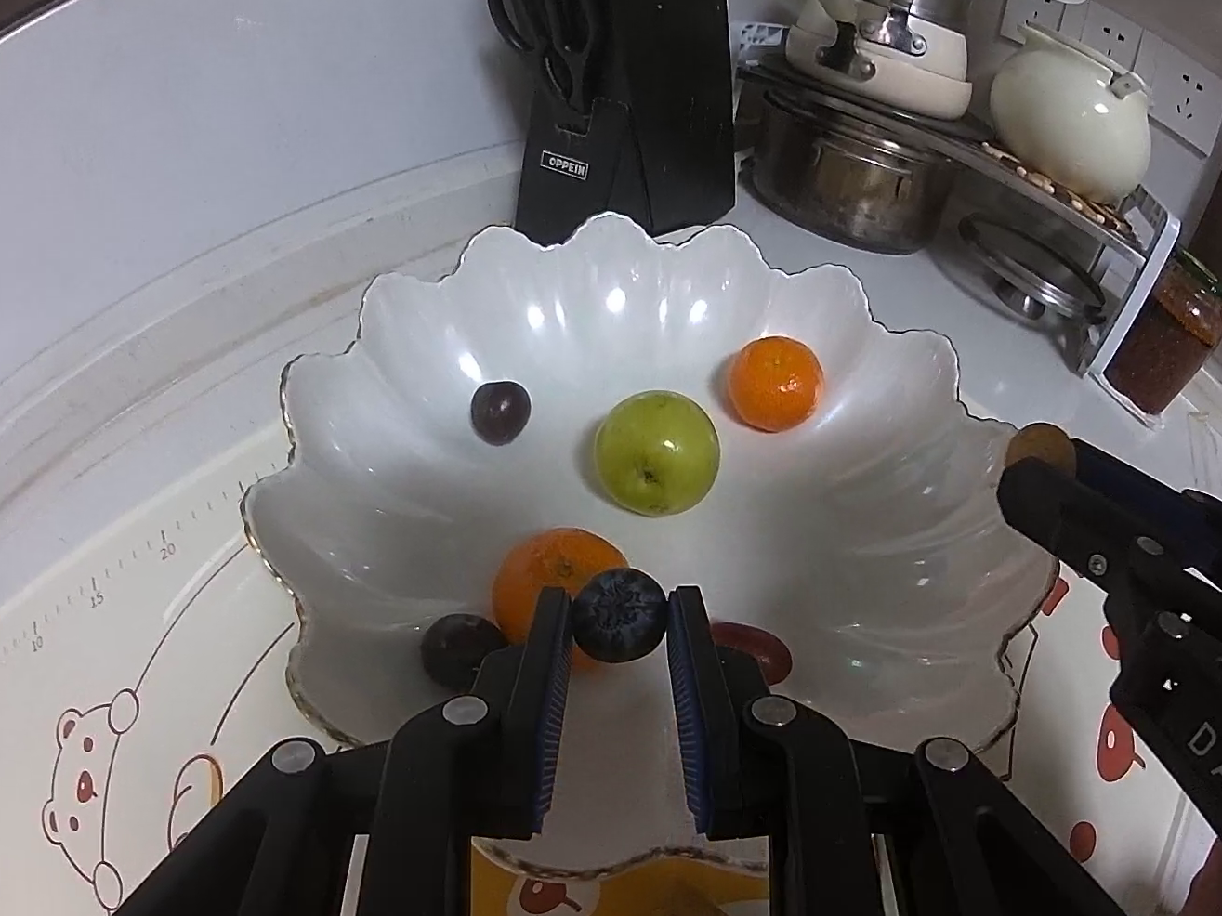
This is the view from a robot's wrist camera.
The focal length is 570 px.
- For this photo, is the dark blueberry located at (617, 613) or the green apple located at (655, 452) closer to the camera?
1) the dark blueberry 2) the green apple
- 1
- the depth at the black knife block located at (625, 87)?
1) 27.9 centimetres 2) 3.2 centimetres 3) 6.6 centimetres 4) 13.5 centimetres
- 1
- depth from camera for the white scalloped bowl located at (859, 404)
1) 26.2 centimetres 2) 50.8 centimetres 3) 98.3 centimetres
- 1
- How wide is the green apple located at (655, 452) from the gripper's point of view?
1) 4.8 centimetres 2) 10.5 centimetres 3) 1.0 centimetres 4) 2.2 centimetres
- 1
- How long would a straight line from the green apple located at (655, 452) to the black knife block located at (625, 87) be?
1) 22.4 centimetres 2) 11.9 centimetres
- 1
